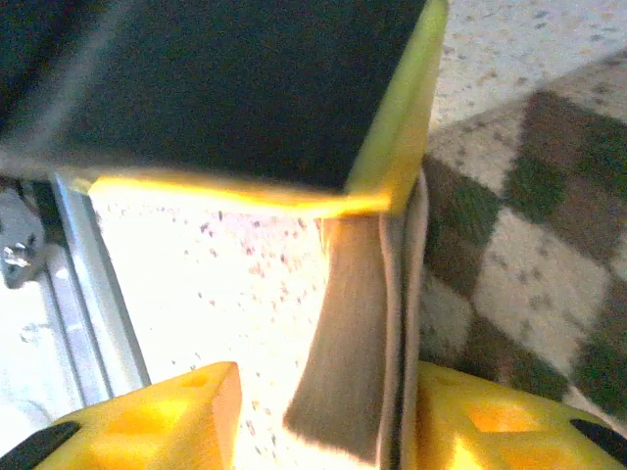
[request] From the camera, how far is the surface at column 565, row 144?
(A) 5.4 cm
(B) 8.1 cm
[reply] B
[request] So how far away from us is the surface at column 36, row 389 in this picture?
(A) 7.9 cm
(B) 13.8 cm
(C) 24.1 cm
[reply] C
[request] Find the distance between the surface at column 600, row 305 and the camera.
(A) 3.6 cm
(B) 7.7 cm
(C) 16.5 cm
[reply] B
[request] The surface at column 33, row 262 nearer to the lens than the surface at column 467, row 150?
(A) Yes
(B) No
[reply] B
